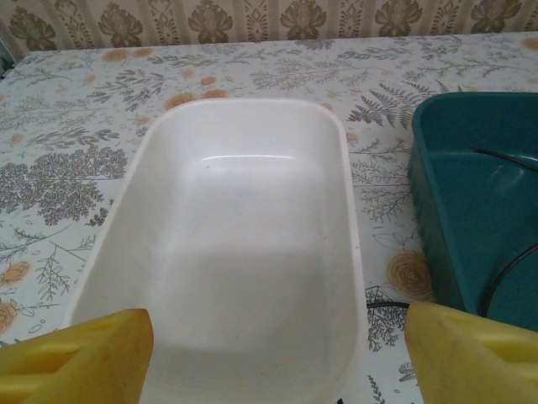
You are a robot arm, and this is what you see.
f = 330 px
For the gripper to distance itself from the teal tray @ 475,199, does it need to move left or right?
Answer:
Left.
To place the teal tray @ 475,199 at the white tray @ 229,236, which direction across the image would it travel, left or right?
Answer:
Left.
